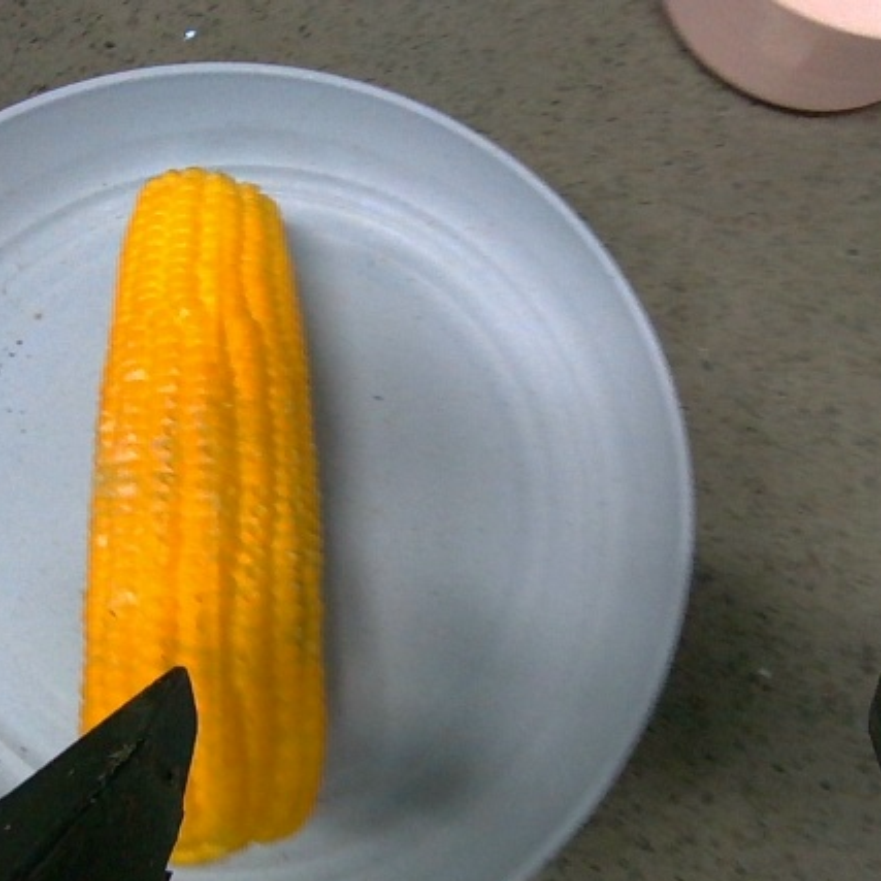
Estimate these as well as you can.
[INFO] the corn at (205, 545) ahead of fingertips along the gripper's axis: 5.9 centimeters
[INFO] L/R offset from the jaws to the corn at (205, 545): 5.6 centimeters to the left
